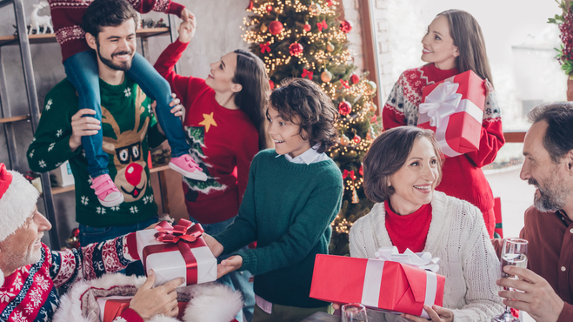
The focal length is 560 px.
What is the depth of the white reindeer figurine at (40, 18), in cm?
341.4
